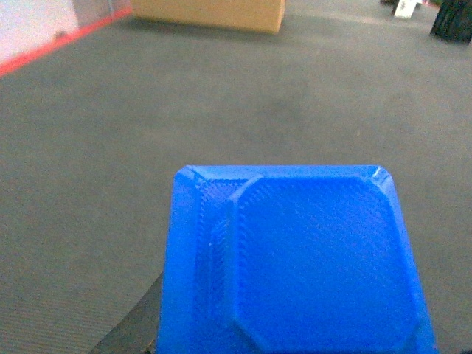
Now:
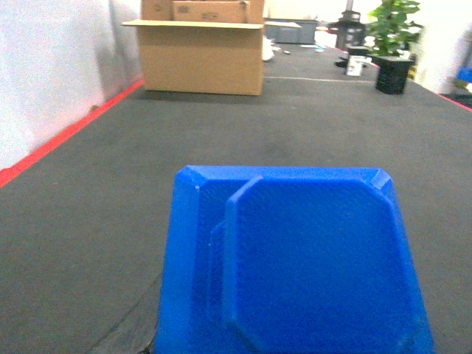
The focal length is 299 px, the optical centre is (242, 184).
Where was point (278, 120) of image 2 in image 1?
[295, 68]
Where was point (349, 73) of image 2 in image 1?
[398, 13]
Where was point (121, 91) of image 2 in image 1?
[103, 17]
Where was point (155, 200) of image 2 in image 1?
[88, 178]
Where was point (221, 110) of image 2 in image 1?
[223, 50]
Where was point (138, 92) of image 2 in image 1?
[124, 20]
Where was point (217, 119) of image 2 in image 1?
[214, 61]
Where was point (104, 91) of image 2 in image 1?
[77, 15]
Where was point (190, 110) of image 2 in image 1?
[183, 48]
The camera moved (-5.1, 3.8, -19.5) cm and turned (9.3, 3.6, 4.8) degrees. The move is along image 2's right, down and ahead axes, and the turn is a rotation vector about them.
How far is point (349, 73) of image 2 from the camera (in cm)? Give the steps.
Match in image 1: (398, 13)
Lens distortion: small
Without the rotation = (398, 13) rotated by (-9.3, -3.6, -4.8) degrees = (353, 66)
Parallax in y = 66 − 73 = -7 px, too small to triangulate
Estimated depth ≈ 158.4 cm
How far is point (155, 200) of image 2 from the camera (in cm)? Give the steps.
Match in image 1: (88, 178)
Lens distortion: small
Without the rotation = (88, 178) rotated by (-9.3, -3.6, -4.8) degrees = (63, 242)
Parallax in x = 63 − 155 = -92 px
Pixels from centre = 63 − 242 = -179 px
Depth = (focal length × move right − pixels from centre × move ahead) ÷ parallax = (299 × (-5.1) − (-179) × (-19.5)) ÷ (-92) = (-1524.9 − 3490.5) ÷ (-92) = -5015.4 ÷ (-92) = 54.5 cm
